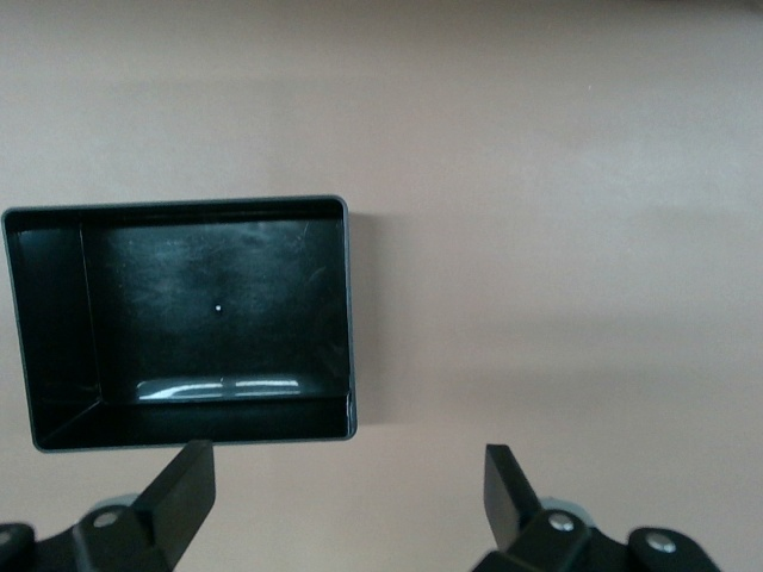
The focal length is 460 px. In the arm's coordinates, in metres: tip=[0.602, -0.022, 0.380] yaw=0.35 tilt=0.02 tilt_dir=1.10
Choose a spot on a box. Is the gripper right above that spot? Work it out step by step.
Box: pixel (179, 322)
Going straight down, the gripper lands at: (367, 306)
Offset right in the picture ~ -0.217 m
Offset up in the picture ~ -0.013 m
Picture right, in the arm's axes = (cos(yaw), sin(yaw)) = (cos(0.35), sin(0.35)) = (0.939, 0.343)
Picture up, in the arm's axes = (-sin(yaw), cos(yaw)) = (-0.343, 0.939)
Move = offset right * picture right + offset up * picture up = -0.217 * (0.939, 0.343) + (-0.013) * (-0.343, 0.939) = (-0.199, -0.087) m
New position = tip + move = (0.602, -0.022) + (-0.199, -0.087) = (0.403, -0.109) m
Length of the move = sqrt((-0.199)**2 + (-0.087)**2) = 0.217 m
Lined up (within 0.02 m)? 0.217 >= 0.02, so no
